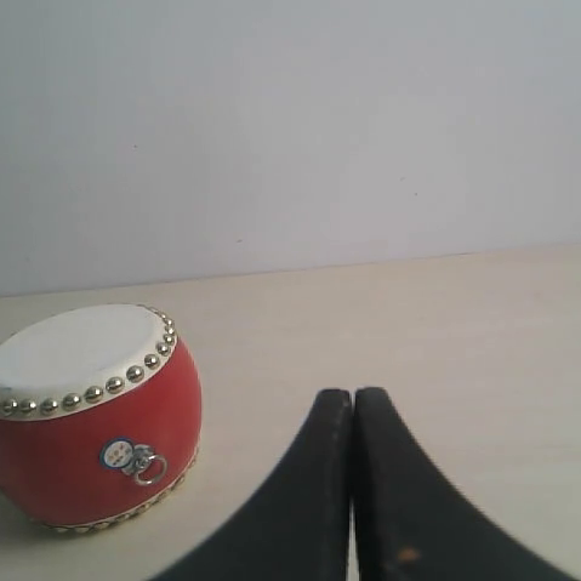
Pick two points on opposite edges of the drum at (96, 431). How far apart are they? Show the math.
Physical size ≈ 14.3 cm
Endpoints: (52, 317), (130, 517)
Apparent size = √((130 - 52)² + (517 - 317)²) = 215 px
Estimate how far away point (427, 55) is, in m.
0.611
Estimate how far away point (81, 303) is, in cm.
68.6
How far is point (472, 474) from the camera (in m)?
0.391
